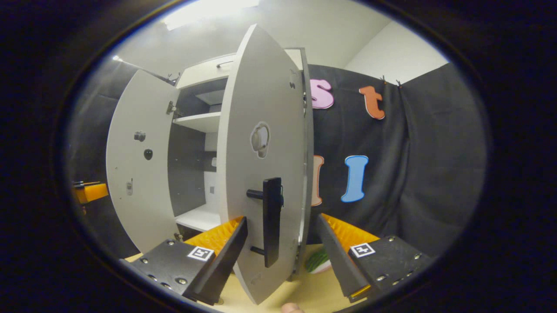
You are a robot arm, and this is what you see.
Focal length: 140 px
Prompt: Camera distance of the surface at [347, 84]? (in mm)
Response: Somewhere near 612 mm.

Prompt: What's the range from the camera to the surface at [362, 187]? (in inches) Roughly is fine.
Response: About 24 in from the camera.

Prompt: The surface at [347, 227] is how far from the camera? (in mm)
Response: Close to 107 mm.

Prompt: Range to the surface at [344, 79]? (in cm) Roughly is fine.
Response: 61 cm, roughly.

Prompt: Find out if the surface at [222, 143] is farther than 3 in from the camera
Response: yep

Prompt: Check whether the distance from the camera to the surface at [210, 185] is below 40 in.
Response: yep

